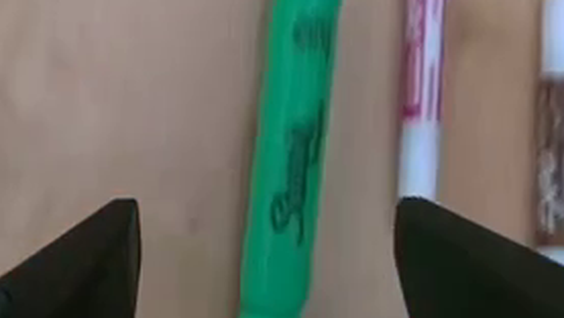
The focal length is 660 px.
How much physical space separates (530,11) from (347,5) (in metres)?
0.058

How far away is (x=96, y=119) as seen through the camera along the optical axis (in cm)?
16.3

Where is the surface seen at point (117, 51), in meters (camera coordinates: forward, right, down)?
(0.166, -0.043, -0.028)

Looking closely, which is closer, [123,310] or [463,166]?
[123,310]

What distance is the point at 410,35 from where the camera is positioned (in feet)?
0.609

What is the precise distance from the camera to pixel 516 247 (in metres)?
0.089

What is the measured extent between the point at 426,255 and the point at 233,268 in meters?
0.081

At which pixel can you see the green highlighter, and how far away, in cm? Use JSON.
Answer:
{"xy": [284, 204], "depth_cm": 15.7}

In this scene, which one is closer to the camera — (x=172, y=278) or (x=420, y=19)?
(x=172, y=278)

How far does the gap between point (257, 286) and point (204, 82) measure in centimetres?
5.4

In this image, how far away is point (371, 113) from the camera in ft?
0.605

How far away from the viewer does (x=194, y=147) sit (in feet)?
0.555

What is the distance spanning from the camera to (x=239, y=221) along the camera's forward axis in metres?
0.171

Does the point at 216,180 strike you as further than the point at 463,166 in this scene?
No

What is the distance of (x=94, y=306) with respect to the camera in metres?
0.078

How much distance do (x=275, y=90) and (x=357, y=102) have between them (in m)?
0.030

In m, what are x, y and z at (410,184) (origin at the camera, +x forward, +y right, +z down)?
(0.179, 0.033, 0.006)

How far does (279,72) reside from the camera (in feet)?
0.534
